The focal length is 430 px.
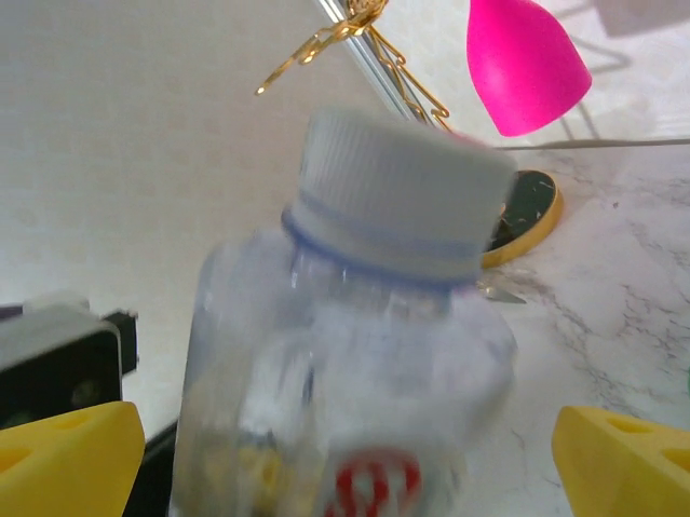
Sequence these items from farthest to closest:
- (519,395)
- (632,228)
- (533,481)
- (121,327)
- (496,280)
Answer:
1. (496,280)
2. (632,228)
3. (519,395)
4. (533,481)
5. (121,327)

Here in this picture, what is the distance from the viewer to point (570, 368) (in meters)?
0.34

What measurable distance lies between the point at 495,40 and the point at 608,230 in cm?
22.2

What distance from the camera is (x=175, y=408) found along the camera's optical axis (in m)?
0.69

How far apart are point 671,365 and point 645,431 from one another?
0.943ft

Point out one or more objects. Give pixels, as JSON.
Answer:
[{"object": "blurred white-capped bottle", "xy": [356, 356]}, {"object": "pink wine glass", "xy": [524, 54]}]

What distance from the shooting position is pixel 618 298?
14.18 inches

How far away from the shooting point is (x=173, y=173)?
618 millimetres

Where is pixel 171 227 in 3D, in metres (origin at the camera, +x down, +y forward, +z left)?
(-0.047, 0.632, 0.259)

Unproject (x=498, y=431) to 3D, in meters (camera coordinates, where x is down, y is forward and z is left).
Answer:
(0.143, 0.347, -0.126)

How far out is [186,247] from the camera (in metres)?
0.65

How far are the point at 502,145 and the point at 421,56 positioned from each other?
0.18m

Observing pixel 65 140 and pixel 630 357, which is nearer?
pixel 630 357

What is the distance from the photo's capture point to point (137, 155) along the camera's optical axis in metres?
0.59

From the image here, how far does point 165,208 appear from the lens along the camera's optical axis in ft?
2.04

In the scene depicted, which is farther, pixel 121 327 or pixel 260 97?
pixel 260 97

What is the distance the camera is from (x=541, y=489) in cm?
29.6

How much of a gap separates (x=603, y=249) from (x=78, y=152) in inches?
24.92
